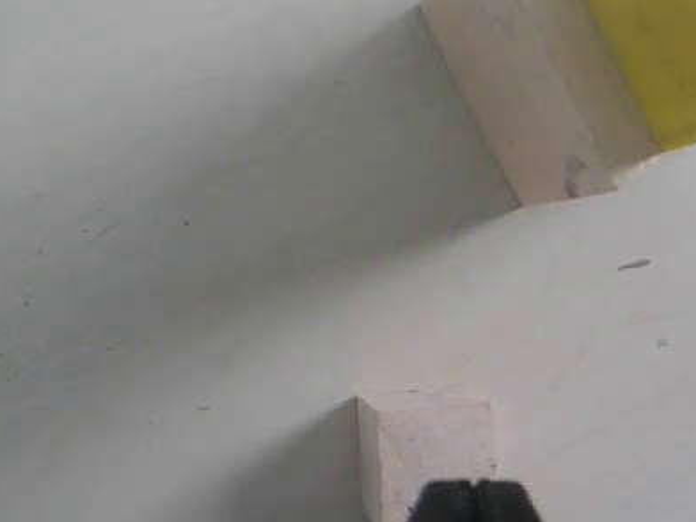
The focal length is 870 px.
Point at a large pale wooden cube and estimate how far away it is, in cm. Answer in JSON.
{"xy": [418, 437], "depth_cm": 27.3}
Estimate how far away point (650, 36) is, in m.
0.220
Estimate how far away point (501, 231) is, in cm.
31.7
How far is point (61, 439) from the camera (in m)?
0.280
